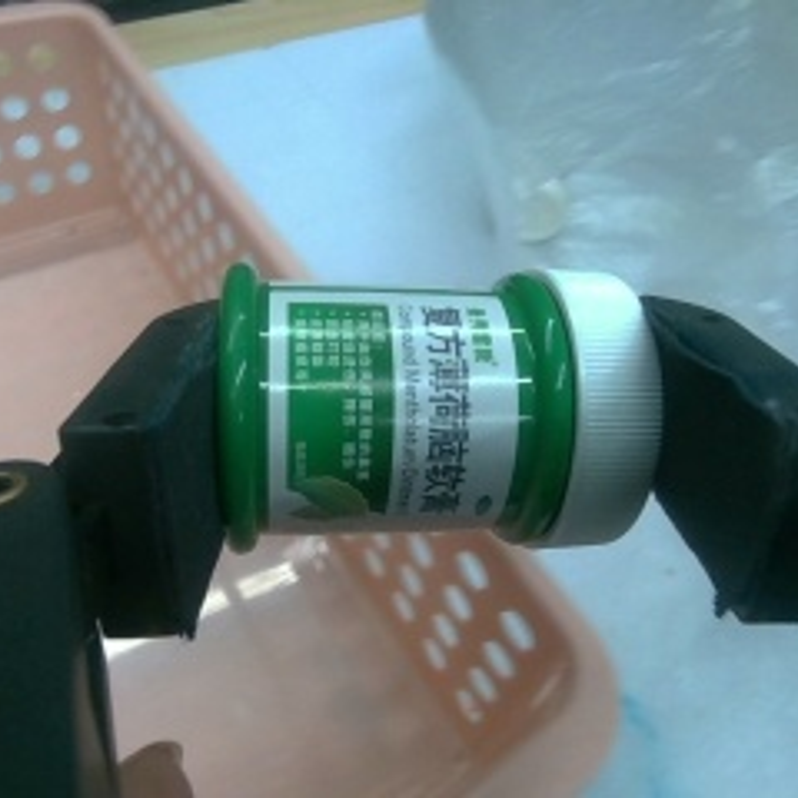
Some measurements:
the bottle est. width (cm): 3.0
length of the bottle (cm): 5.1
